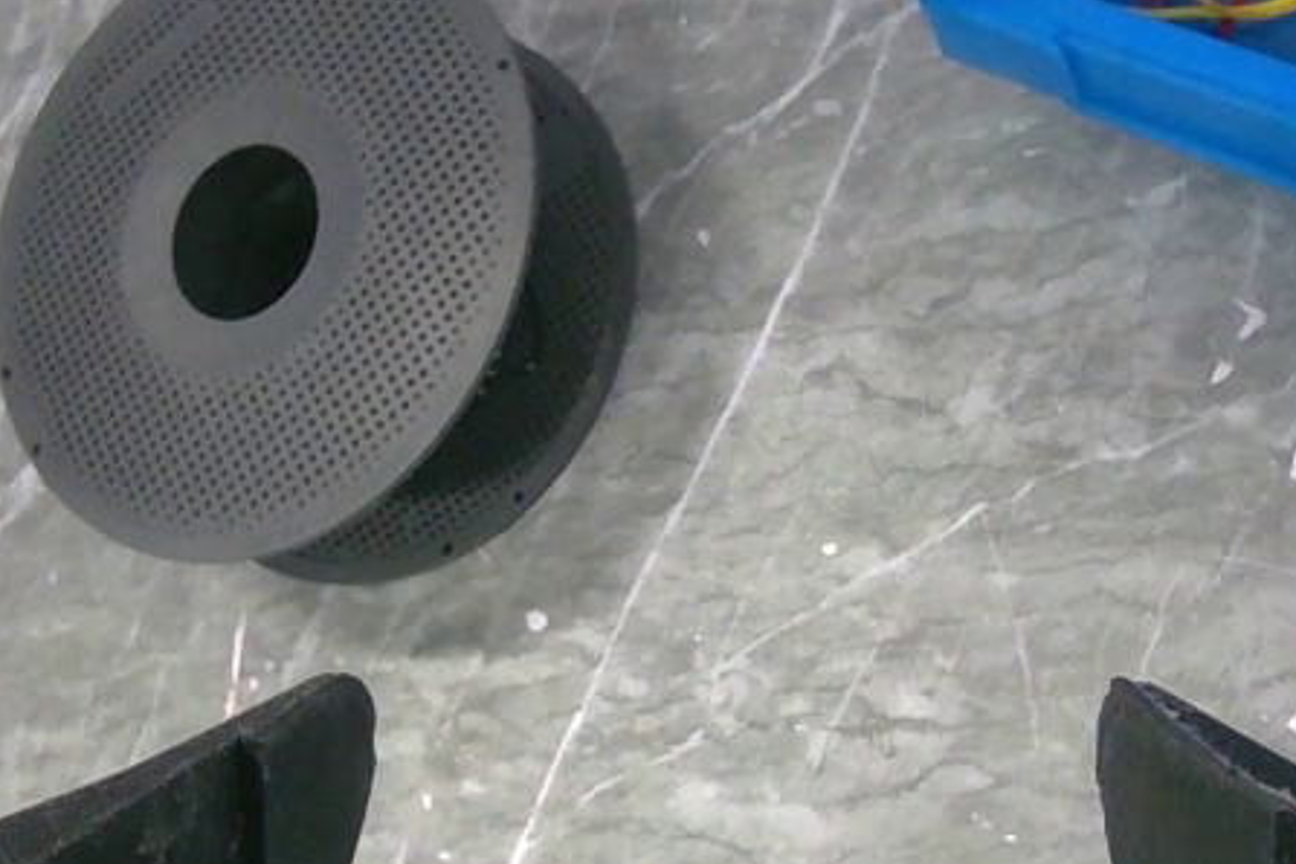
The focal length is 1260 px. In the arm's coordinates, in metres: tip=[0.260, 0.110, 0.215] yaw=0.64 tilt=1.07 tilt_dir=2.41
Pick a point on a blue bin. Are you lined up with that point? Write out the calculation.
Blue bin: at (1268, 108)
Going straight down, the gripper lands at: (1017, 736)
Error right in the picture ~ 0.072 m
Error up in the picture ~ 0.142 m
Picture right, in the arm's axes = (cos(yaw), sin(yaw)) = (cos(0.64), sin(0.64)) = (0.802, 0.597)
Picture up, in the arm's axes = (-sin(yaw), cos(yaw)) = (-0.597, 0.802)
Move = error right * picture right + error up * picture up = 0.072 * (0.802, 0.597) + 0.142 * (-0.597, 0.802) = (-0.027, 0.157) m
Goal = tip + move = (0.260, 0.110) + (-0.027, 0.157) = (0.233, 0.267) m
Length of the move = sqrt((-0.027)**2 + 0.157**2) = 0.159 m
Lined up (within 0.02 m)? 0.159 >= 0.02, so no
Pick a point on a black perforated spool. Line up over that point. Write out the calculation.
Black perforated spool: at (285, 236)
Going straight down, the gripper lands at: (1017, 736)
Error right in the picture ~ -0.219 m
Error up in the picture ~ 0.158 m
Picture right, in the arm's axes = (cos(yaw), sin(yaw)) = (cos(0.64), sin(0.64)) = (0.802, 0.597)
Picture up, in the arm's axes = (-sin(yaw), cos(yaw)) = (-0.597, 0.802)
Move = error right * picture right + error up * picture up = -0.219 * (0.802, 0.597) + 0.158 * (-0.597, 0.802) = (-0.270, -0.004) m
Goal = tip + move = (0.260, 0.110) + (-0.270, -0.004) = (-0.010, 0.106) m
Length of the move = sqrt((-0.270)**2 + (-0.004)**2) = 0.270 m
Lined up to begin with (within 0.02 m)? 0.270 >= 0.02, so no
